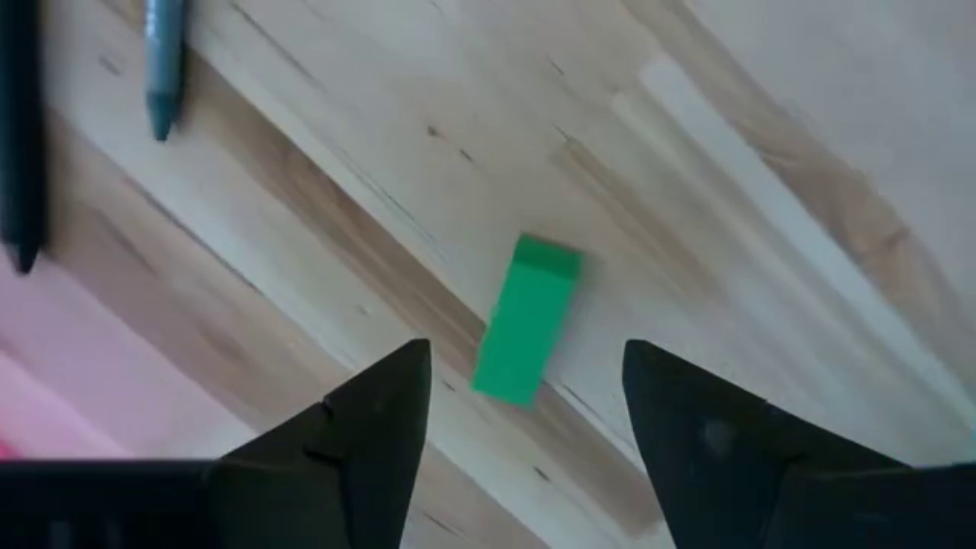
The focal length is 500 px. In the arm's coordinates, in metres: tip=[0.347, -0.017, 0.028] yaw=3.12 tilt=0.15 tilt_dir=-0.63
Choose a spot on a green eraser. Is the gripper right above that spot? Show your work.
Green eraser: pixel (531, 311)
Going straight down, the gripper lands at: (541, 313)
Error right in the picture: about -0.003 m
Error up in the picture: about 0.000 m
Picture right, in the arm's axes = (cos(yaw), sin(yaw)) = (cos(3.12), sin(3.12)) = (-1.000, 0.022)
Picture up, in the arm's axes = (-sin(yaw), cos(yaw)) = (-0.022, -1.000)
Move = error right * picture right + error up * picture up = -0.003 * (-1.000, 0.022) + 0.000 * (-0.022, -1.000) = (0.003, 0.000) m
Target = tip + move = (0.347, -0.017) + (0.003, 0.000) = (0.350, -0.017) m
Length of the move = sqrt(0.003^2 + 0.000^2) = 0.003 m
Lined up (within 0.02 m)? 0.003 < 0.02, so yes
